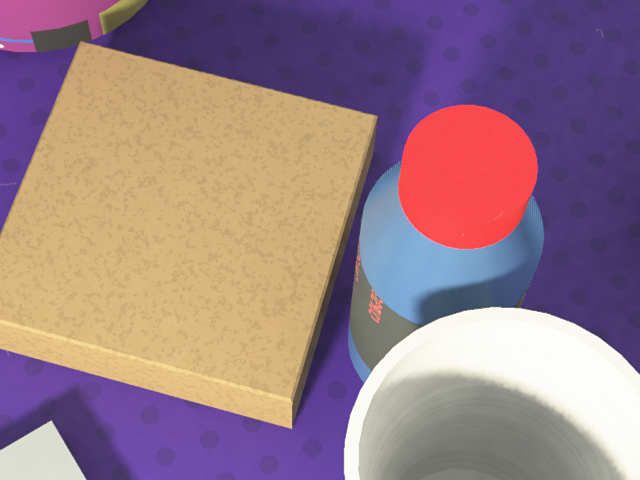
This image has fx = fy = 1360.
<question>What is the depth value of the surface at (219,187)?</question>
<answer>39.4 centimetres</answer>
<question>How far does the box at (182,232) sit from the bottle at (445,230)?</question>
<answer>10.9 centimetres</answer>
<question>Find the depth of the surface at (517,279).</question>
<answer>32.4 centimetres</answer>
